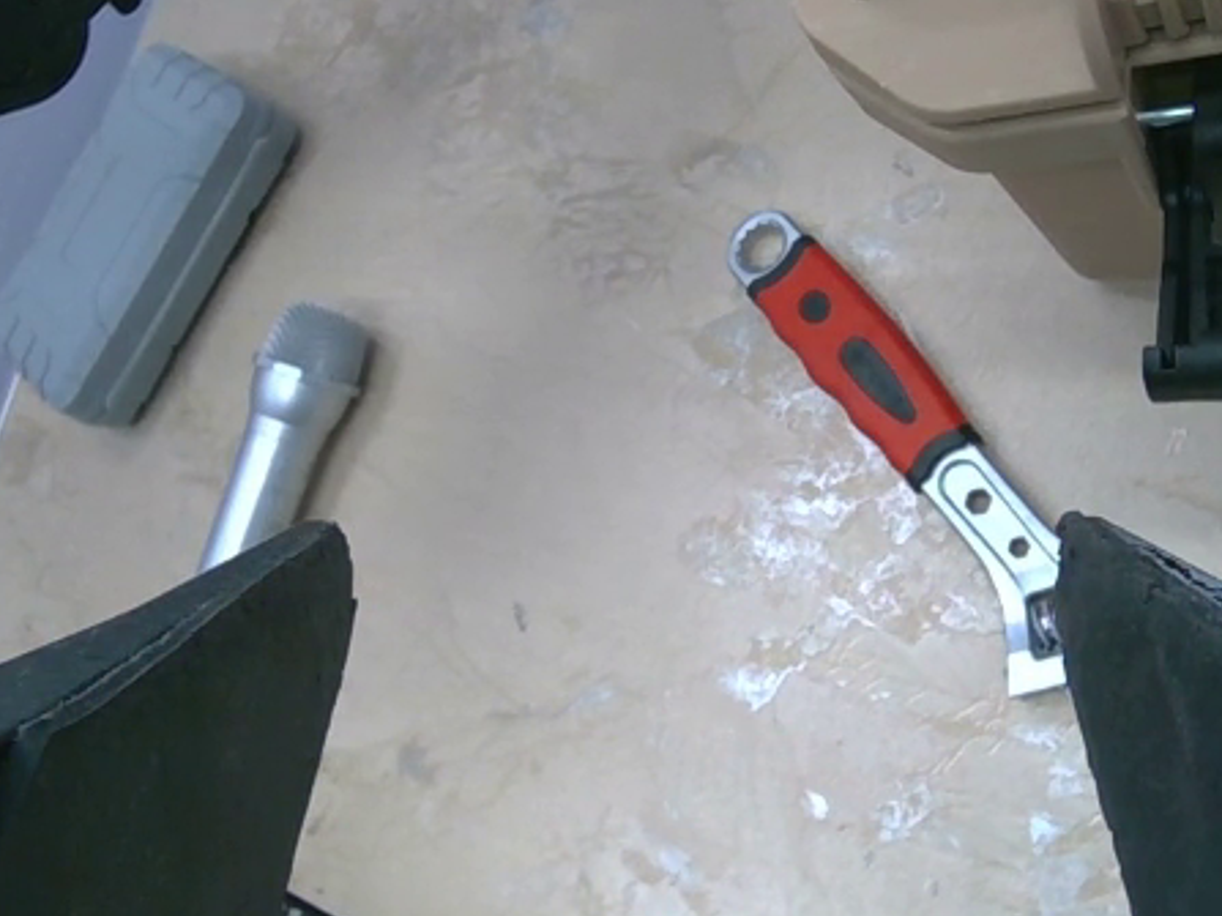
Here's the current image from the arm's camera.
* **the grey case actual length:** 7.6 in.
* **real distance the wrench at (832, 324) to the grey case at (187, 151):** 15.2 in.
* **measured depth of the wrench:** 17.2 in.
